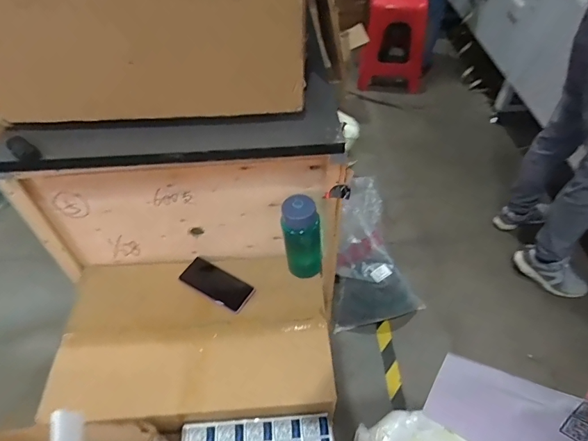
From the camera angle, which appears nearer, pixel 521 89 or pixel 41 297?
pixel 41 297

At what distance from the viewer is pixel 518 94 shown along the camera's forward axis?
7.089 feet

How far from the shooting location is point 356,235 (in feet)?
4.555

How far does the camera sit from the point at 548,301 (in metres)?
1.530

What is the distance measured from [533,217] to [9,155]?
185.1 cm

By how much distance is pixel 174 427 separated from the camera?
2.506ft

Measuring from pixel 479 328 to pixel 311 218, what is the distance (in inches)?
38.39

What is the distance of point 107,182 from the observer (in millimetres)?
795

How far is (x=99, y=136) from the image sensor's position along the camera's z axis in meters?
0.750

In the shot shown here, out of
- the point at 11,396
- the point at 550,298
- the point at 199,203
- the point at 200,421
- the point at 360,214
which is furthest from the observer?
the point at 11,396

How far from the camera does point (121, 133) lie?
0.753 meters

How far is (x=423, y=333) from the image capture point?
139.9cm

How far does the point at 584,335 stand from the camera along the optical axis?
4.601 feet

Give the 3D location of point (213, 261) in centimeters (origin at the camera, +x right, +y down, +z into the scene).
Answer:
(-19.4, 9.9, 97.2)

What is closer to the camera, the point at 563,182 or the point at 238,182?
the point at 238,182

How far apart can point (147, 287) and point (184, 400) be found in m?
0.276

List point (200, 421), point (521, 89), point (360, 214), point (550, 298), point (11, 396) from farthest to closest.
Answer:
point (521, 89)
point (11, 396)
point (550, 298)
point (360, 214)
point (200, 421)

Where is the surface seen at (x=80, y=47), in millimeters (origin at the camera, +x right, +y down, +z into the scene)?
(-338, -273, 657)

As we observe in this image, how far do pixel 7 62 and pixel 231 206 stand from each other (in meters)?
0.442

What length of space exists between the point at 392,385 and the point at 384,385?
0.031 m

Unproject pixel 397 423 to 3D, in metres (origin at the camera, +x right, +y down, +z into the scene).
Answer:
(0.246, 0.485, 0.941)

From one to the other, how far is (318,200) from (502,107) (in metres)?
1.966

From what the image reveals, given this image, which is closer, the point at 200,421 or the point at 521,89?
the point at 200,421
